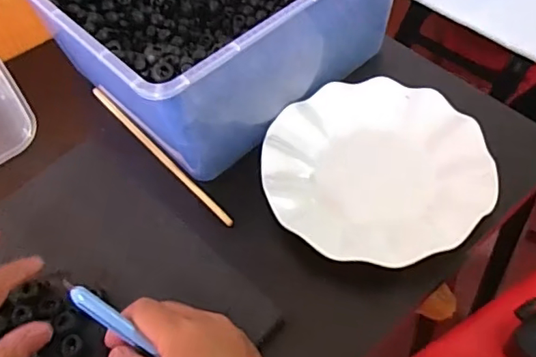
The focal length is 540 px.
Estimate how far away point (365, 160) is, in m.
0.45
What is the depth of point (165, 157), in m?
0.50
